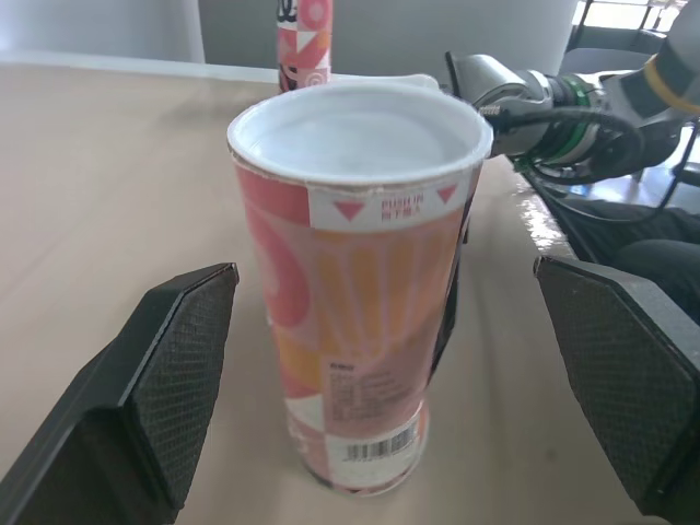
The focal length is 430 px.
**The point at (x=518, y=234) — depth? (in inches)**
About 13.7 in.

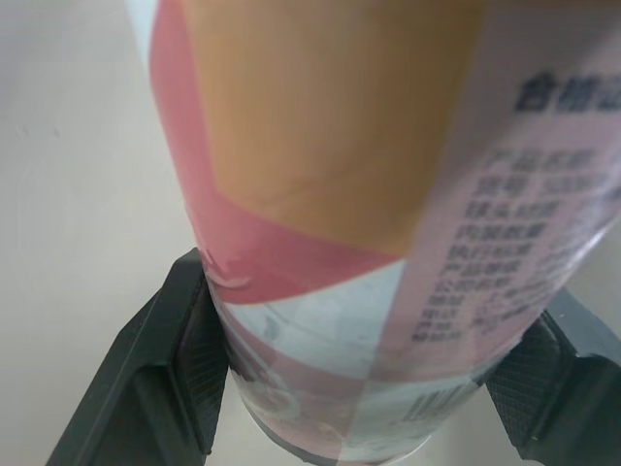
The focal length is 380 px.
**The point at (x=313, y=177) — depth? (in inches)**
About 1.8 in.

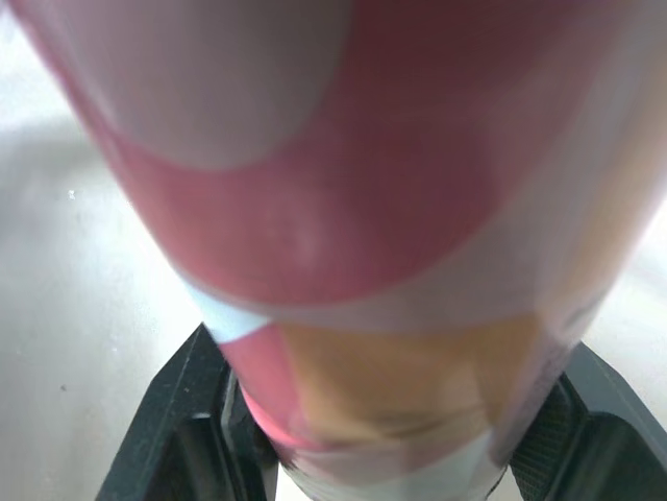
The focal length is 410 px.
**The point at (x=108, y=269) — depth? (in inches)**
About 6.8 in.

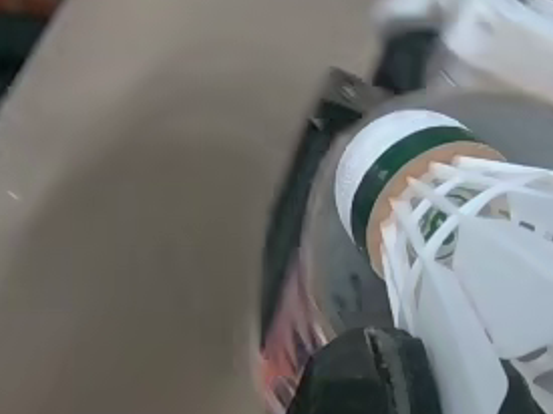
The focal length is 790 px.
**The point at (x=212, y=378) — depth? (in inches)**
About 10.3 in.

